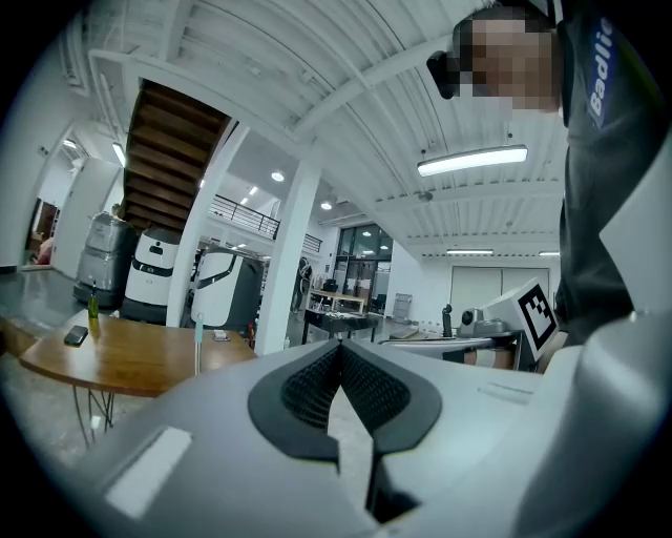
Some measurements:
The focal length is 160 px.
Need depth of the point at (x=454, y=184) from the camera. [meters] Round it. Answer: 1.8m
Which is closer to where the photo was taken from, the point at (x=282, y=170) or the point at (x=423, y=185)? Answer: the point at (x=423, y=185)
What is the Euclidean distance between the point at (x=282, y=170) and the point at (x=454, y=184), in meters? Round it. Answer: 5.8m
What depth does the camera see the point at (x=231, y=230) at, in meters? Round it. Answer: 5.8m
